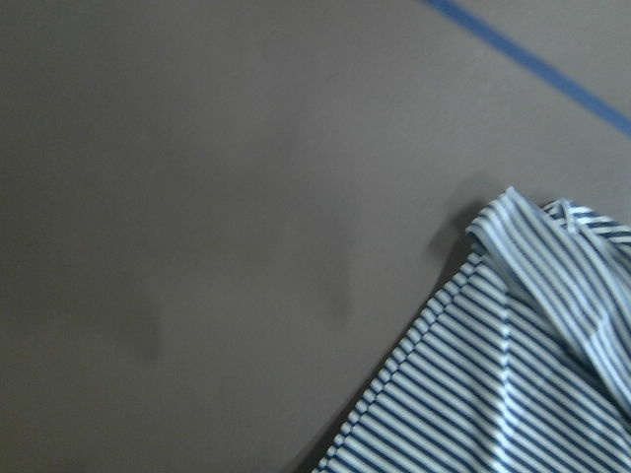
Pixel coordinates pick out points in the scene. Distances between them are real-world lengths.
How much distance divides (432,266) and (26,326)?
186 millimetres

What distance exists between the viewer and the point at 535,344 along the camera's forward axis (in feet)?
0.785

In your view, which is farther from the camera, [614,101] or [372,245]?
[614,101]

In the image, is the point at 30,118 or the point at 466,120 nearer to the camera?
the point at 30,118

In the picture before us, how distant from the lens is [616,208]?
257 mm

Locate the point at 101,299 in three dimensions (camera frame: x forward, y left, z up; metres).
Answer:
(0.197, 0.092, -0.026)

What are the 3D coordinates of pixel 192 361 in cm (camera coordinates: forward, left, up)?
(20.5, 5.5, -5.5)

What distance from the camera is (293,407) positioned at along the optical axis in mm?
215

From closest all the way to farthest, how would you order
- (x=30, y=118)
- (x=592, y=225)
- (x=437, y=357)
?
(x=30, y=118) → (x=437, y=357) → (x=592, y=225)

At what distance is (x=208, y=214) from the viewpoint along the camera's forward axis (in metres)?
0.208

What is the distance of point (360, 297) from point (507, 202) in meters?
0.090

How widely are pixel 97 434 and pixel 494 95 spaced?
9.87 inches

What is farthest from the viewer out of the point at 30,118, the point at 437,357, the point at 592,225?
the point at 592,225

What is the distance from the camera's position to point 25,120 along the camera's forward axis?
0.629ft

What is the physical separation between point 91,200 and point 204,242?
0.051m

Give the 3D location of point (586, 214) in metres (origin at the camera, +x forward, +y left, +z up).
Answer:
(0.249, -0.147, 0.014)

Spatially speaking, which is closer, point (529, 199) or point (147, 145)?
point (147, 145)

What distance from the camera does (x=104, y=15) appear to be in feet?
0.657

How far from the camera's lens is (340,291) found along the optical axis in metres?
0.221

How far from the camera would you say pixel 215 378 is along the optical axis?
0.680ft

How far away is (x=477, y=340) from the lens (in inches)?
9.07

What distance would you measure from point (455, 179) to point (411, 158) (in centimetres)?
2.6

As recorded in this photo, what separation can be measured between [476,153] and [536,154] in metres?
0.036
